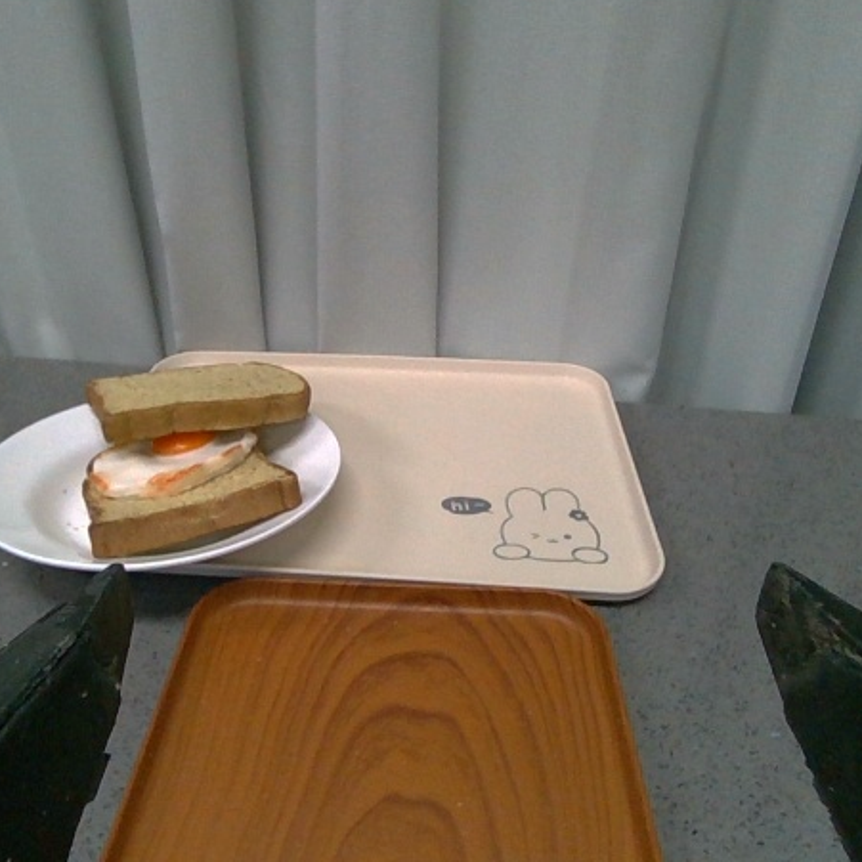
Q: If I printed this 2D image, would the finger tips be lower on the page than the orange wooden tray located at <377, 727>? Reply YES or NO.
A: NO
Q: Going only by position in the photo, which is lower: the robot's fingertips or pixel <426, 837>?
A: pixel <426, 837>
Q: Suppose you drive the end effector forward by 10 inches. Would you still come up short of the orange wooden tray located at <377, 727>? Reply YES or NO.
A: NO
